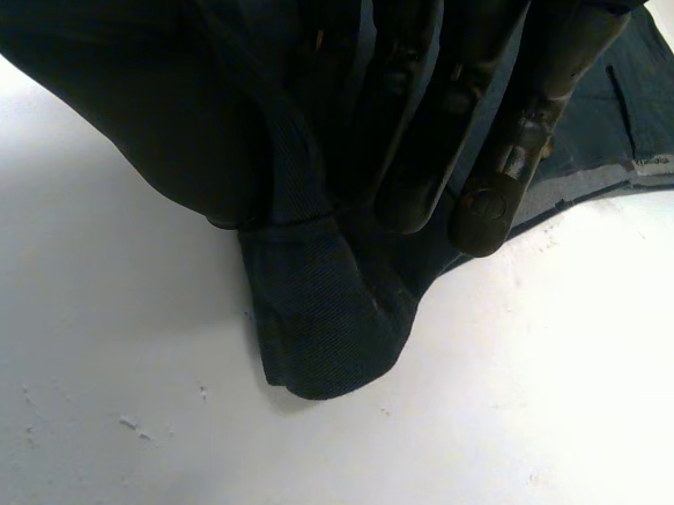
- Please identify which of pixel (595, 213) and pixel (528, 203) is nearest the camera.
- Looks like pixel (528, 203).
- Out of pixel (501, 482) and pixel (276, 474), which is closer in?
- Should be pixel (276, 474).
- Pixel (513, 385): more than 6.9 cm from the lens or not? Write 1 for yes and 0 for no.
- 1
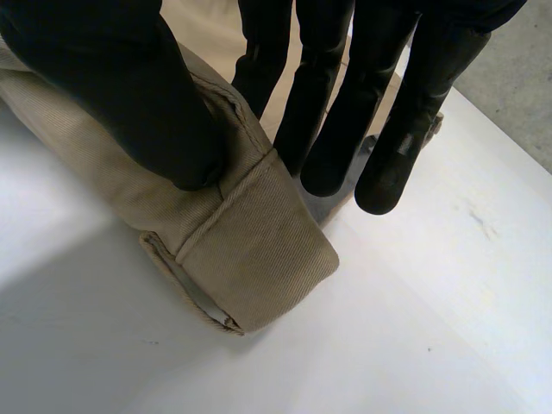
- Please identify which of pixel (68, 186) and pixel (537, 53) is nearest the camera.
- Looks like pixel (68, 186).
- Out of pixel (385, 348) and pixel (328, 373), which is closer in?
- Should be pixel (328, 373).
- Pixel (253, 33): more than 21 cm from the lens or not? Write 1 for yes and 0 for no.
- 0
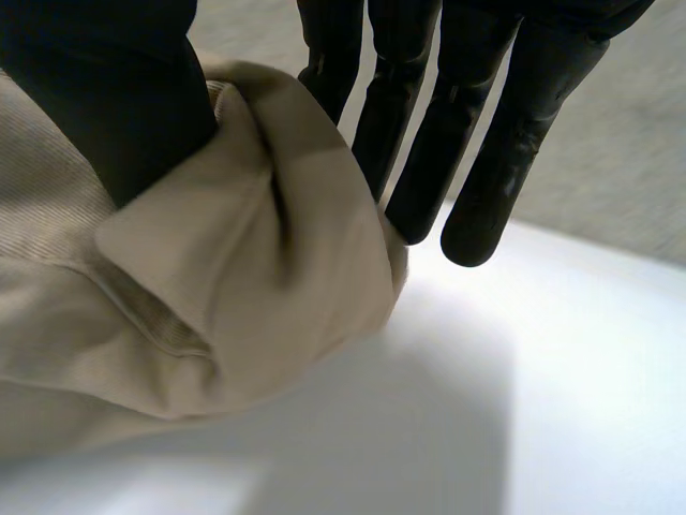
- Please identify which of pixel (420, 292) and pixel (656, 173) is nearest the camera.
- Looks like pixel (420, 292).
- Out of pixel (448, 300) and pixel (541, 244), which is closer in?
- Should be pixel (448, 300).
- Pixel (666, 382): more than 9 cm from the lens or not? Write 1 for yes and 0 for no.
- 1
